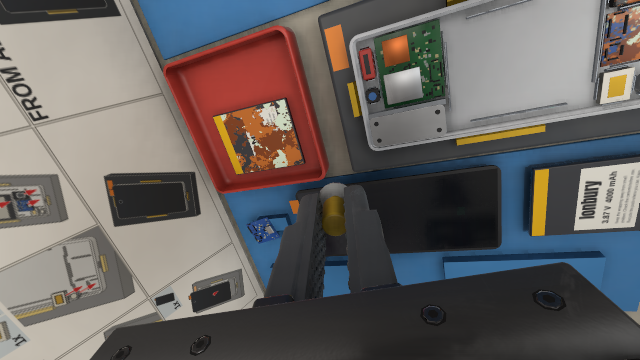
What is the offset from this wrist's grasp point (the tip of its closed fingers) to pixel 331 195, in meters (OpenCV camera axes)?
(-0.002, -0.005, 0.005)

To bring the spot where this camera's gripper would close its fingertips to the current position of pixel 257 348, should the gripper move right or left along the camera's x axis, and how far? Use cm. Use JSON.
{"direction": "left", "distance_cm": 2.1}

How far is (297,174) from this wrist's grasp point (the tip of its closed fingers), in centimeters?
9.9

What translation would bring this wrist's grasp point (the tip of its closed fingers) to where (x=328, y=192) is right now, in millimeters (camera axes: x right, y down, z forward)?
(-3, -7, 5)

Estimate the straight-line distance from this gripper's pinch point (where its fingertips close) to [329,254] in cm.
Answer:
13.1

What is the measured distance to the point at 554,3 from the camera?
0.143 m

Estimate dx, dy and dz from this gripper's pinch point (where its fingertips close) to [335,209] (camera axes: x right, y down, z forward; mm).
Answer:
(-1, 1, -16)

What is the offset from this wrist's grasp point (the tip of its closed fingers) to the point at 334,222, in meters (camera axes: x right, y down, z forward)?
(-0.001, 0.007, -0.018)

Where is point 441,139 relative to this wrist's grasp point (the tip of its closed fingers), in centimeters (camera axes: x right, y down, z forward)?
(7.2, -4.1, 2.8)

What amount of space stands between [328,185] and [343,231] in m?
0.032

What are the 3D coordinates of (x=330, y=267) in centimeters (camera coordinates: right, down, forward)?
(1.1, 9.0, 27.9)

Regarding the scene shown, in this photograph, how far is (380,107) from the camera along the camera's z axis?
0.186 meters

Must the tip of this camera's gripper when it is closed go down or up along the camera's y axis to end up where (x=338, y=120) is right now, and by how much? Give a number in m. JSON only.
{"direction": "up", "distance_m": 0.063}

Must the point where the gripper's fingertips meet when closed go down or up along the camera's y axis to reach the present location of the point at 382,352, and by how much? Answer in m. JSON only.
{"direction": "down", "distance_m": 0.017}

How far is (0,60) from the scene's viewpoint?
0.172m

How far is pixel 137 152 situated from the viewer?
0.228 meters

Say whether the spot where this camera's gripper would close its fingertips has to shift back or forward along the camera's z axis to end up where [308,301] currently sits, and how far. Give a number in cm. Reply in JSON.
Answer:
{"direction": "back", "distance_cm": 8.8}

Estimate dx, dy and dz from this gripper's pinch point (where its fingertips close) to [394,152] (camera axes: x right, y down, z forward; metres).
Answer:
(0.046, -0.034, 0.048)
